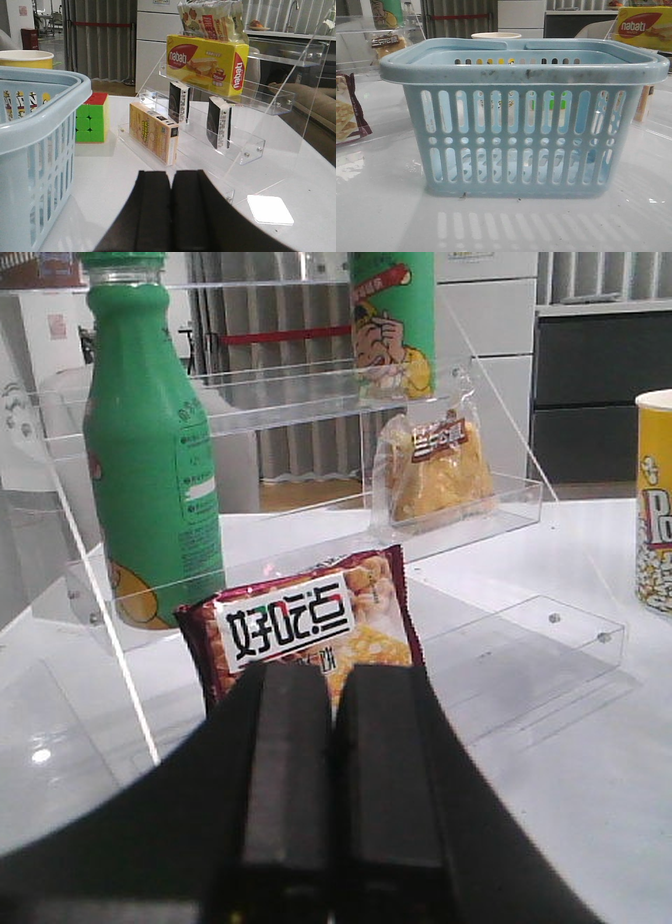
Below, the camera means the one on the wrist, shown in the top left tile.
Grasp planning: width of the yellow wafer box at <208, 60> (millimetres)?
92 mm
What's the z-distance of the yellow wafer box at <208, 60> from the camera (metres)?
0.485 m
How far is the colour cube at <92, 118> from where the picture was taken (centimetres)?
55.3 cm
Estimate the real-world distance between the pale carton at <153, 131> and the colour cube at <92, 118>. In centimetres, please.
13.9 cm
